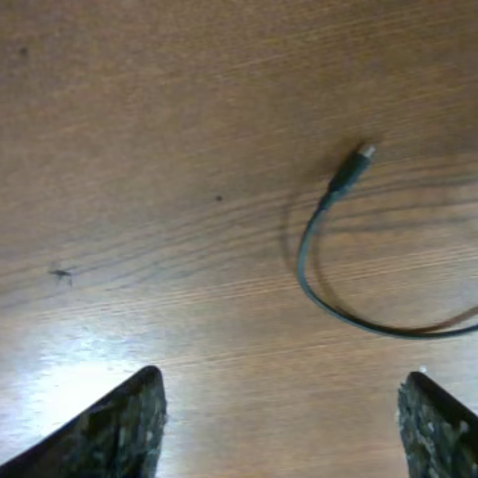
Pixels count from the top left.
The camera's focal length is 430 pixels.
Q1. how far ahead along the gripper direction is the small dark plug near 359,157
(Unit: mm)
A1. about 155 mm

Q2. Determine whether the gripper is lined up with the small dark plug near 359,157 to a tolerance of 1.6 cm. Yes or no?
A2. no

